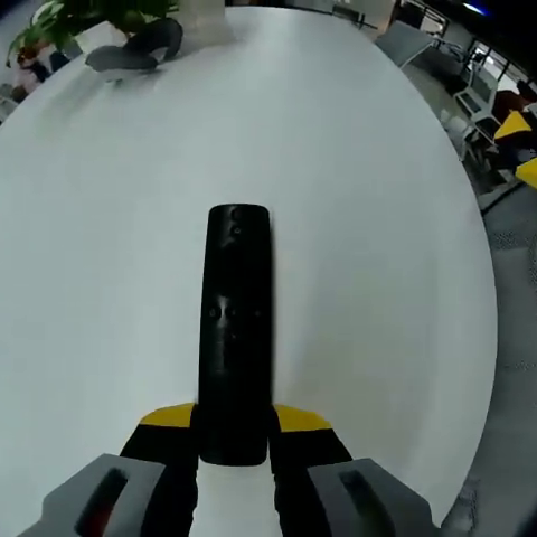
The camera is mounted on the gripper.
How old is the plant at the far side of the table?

I can't tell the plant's age from this photo.

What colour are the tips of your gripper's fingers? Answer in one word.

Yellow

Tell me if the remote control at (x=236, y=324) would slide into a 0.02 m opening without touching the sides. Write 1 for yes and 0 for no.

0

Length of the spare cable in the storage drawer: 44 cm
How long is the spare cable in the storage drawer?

The spare cable in the storage drawer is 44 cm long.

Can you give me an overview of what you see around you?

I'm looking down at a white, rounded tabletop with a dark, elongated device that looks like a remote control between my gripper's fingers. A leafy green plant in a light pot and a dark grey object sit near the far edge. Beyond the table there is an indoor space with chairs and other furniture.

